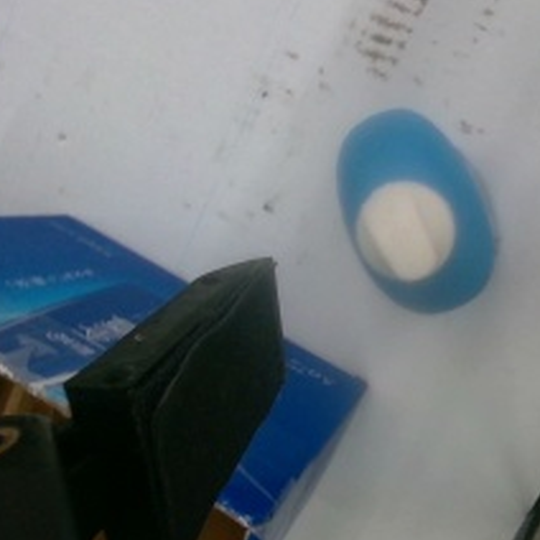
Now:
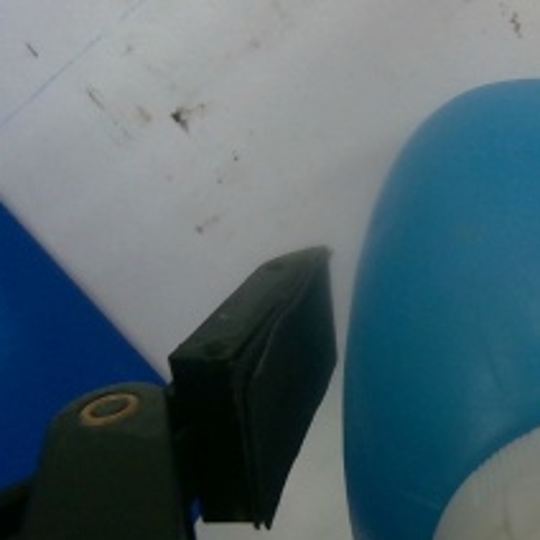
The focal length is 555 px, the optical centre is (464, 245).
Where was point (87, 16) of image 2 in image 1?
[206, 176]
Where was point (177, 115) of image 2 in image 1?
[266, 207]
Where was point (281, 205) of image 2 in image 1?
[336, 231]
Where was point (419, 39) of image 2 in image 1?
[370, 112]
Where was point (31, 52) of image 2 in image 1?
[187, 206]
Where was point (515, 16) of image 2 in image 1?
[415, 77]
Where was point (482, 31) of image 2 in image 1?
[402, 93]
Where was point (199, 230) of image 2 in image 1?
[300, 263]
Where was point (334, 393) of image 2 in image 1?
[406, 325]
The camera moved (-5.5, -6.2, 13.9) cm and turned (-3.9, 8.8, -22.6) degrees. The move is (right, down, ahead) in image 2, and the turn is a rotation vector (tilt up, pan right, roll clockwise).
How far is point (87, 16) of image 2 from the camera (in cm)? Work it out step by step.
Same point in image 1: (206, 176)
Lens distortion: small
With the camera's turn undone = (206, 176) rotated by (3.9, -8.8, 22.6) degrees = (151, 9)
Disparity in x = 151 - 87 = 64 px
Pixels from centre = 151 - 464 = -313 px
Depth = (focal length × move right - pixels from centre × move ahead) / disparity = (555 × (-5.5) - (-313) × 13.9) / 64 = (-3052.5 - (-4350.7)) / 64 = 1298.2 / 64 = 20.3 cm
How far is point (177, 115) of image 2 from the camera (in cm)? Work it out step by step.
Same point in image 1: (266, 207)
Lens distortion: small
With the camera's turn undone = (266, 207) rotated by (3.9, -8.8, 22.6) degrees = (204, 69)
Disparity in y = 69 - 115 = -46 px
Pixels from centre = 69 - 245 = -176 px
Depth = (focal length × move down - pixels from centre × move ahead) / disparity = (555 × (-6.2) - (-176) × 13.9) / (-46) = (-3441 - (-2446.4)) / (-46) = -994.6 / (-46) = 21.6 cm
